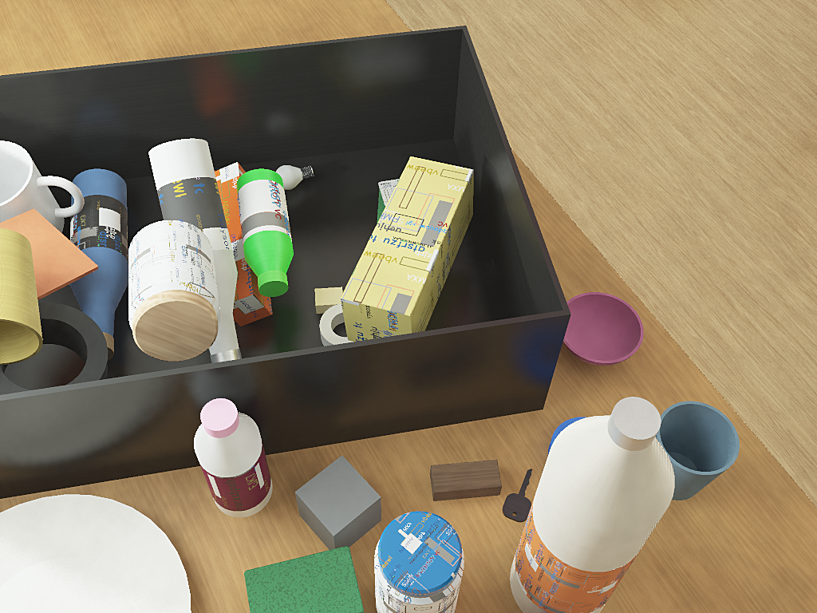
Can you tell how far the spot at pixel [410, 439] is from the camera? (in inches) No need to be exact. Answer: 35 in.
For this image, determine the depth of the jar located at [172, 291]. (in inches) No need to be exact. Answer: 30 in.
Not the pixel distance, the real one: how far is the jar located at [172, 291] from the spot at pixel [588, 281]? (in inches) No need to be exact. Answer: 19 in.
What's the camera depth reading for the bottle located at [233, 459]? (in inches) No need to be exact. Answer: 30 in.
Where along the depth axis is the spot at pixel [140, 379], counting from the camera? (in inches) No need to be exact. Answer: 29 in.
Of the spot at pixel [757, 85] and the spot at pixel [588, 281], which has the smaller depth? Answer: The spot at pixel [588, 281].
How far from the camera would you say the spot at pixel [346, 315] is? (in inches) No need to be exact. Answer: 34 in.
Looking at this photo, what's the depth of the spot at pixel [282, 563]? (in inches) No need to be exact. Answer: 31 in.
